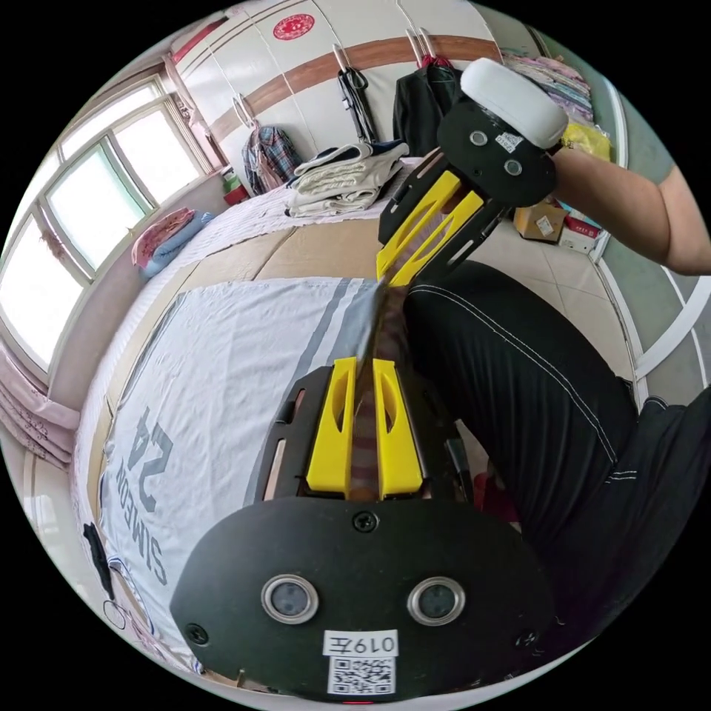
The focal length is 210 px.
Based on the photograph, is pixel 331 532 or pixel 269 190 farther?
pixel 269 190

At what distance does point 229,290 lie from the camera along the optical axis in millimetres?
460

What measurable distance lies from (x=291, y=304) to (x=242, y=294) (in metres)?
0.174

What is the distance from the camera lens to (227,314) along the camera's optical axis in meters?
0.407

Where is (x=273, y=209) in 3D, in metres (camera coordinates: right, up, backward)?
(-0.433, 0.778, -0.858)

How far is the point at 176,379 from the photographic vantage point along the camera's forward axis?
1.198ft

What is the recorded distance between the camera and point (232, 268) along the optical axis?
1.765 feet

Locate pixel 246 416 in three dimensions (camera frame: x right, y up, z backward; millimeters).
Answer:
(-159, -79, -268)

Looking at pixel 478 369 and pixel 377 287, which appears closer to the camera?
pixel 478 369

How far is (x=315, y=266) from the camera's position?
39.3 centimetres

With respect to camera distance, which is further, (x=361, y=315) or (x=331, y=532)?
(x=361, y=315)

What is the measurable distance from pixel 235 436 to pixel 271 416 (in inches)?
2.72

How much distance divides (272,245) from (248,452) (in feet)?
1.785

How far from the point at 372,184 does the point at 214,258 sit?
674mm

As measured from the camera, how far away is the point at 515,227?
137.8 cm

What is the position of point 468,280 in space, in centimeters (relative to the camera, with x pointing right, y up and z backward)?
(17.1, 12.4, -28.1)

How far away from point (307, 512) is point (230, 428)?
284 mm

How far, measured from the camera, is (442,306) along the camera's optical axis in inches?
11.49

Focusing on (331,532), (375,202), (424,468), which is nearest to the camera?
(331,532)

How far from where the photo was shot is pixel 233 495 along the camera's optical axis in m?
0.215

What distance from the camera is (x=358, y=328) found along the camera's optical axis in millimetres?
284

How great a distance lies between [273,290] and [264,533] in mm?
422

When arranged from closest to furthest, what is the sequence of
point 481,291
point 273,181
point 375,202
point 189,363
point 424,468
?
1. point 424,468
2. point 481,291
3. point 189,363
4. point 375,202
5. point 273,181
